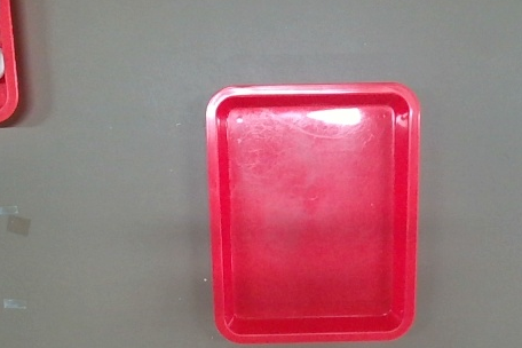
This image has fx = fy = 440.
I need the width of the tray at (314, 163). Approximately 26.0 centimetres
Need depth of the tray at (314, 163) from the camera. Approximately 58.1 centimetres
